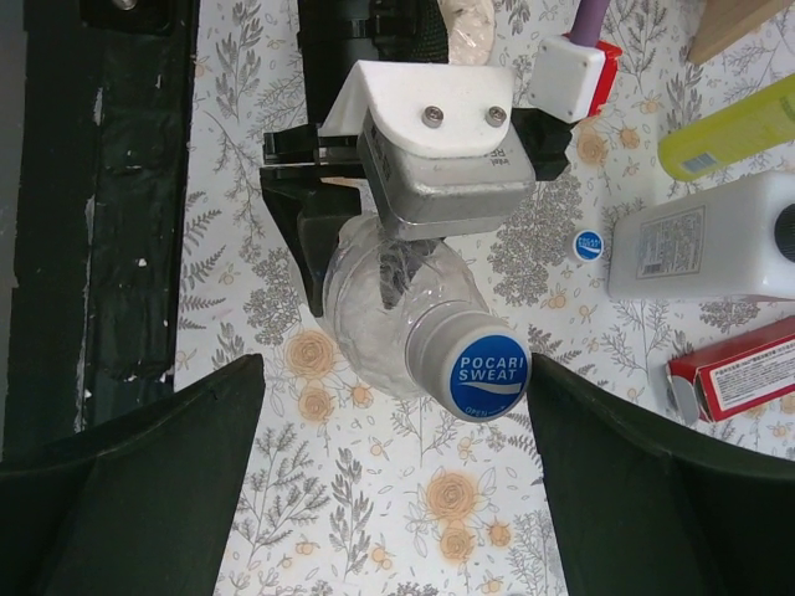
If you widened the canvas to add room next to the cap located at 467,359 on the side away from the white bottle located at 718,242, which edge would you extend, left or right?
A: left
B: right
A: left
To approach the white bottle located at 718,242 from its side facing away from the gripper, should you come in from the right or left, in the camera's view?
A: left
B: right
B: right
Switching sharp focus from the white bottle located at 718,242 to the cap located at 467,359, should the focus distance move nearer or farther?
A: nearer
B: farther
A: nearer
